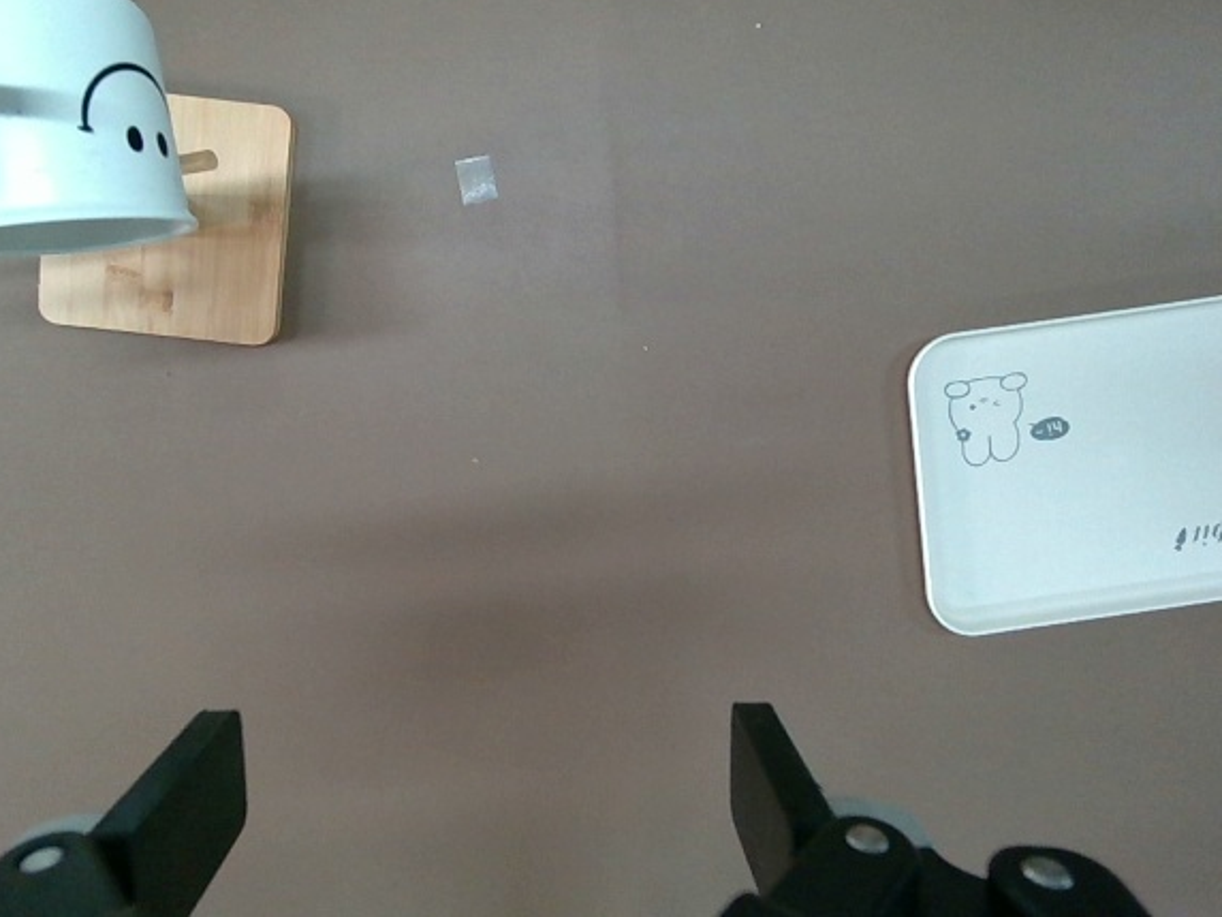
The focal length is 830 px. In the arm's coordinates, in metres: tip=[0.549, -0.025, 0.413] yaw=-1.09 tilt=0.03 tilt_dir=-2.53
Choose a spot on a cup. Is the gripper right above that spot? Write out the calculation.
Cup: pixel (41, 148)
Going straight down, the gripper lands at: (528, 431)
Gap right in the picture ≈ -0.155 m
Gap up in the picture ≈ 0.140 m
Picture right, in the arm's axes = (cos(yaw), sin(yaw)) = (cos(-1.09), sin(-1.09)) = (0.462, -0.887)
Picture up, in the arm's axes = (-sin(yaw), cos(yaw)) = (0.887, 0.462)
Move = gap right * picture right + gap up * picture up = -0.155 * (0.462, -0.887) + 0.140 * (0.887, 0.462) = (0.053, 0.202) m
New position = tip + move = (0.549, -0.025) + (0.053, 0.202) = (0.602, 0.177) m
Length of the move = sqrt(0.053^2 + 0.202^2) = 0.209 m
Lined up (within 0.02 m)? 0.209 >= 0.02, so no
